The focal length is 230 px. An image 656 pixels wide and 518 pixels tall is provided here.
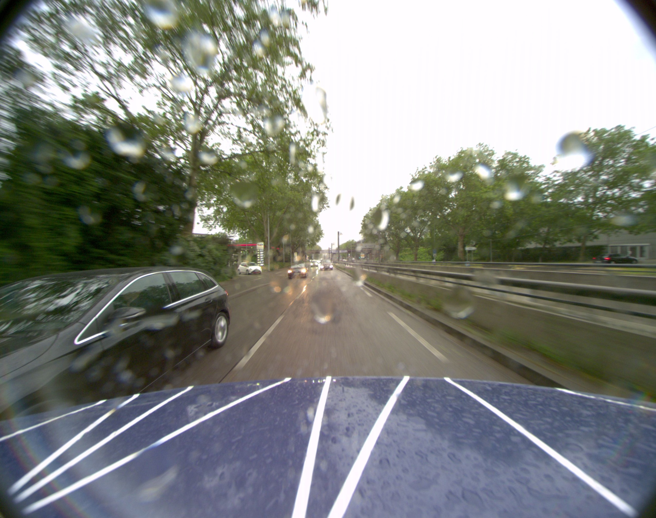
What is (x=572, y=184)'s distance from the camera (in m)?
34.3

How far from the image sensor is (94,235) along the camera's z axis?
924 cm

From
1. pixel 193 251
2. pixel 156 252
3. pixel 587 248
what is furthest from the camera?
pixel 587 248

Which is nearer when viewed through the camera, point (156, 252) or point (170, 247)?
point (156, 252)

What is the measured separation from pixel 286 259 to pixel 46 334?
5975 cm

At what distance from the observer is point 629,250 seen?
37.2m

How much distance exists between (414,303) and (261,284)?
11.8m

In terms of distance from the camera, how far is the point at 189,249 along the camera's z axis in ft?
45.8

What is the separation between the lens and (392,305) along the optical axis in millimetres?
8028

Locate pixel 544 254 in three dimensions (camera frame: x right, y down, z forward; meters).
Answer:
(37.69, -1.20, 40.35)

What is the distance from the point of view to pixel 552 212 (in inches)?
1282

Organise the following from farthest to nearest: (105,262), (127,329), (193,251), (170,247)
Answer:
(193,251) → (170,247) → (105,262) → (127,329)

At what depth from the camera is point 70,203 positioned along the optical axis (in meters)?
7.95

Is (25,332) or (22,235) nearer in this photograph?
(25,332)

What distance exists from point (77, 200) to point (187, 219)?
5.09 meters

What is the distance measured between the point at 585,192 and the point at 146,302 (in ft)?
168

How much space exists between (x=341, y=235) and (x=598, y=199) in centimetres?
3598

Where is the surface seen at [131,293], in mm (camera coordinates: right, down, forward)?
(-2300, 372, 2682)

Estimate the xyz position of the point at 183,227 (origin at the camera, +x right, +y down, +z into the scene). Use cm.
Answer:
(-818, -190, 1292)

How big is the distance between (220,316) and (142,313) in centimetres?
137

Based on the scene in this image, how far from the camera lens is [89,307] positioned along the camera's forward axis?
311 centimetres

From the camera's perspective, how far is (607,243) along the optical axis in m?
34.5

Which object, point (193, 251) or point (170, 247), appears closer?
point (170, 247)
